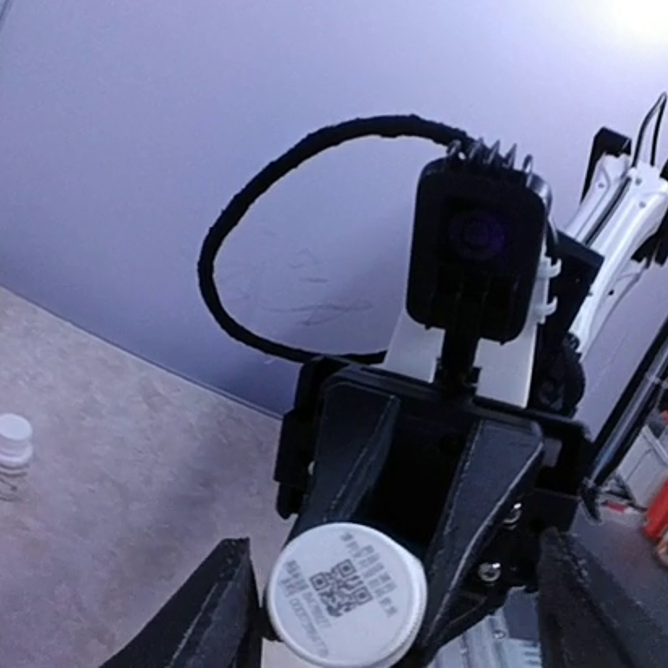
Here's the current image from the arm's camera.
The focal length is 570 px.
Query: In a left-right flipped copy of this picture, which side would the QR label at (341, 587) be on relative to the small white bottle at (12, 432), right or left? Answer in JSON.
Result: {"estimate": "left"}
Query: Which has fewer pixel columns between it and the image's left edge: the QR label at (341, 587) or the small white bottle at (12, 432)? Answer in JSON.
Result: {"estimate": "the small white bottle"}
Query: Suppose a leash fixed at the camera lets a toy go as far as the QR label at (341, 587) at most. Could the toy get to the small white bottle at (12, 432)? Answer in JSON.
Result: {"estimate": "no"}
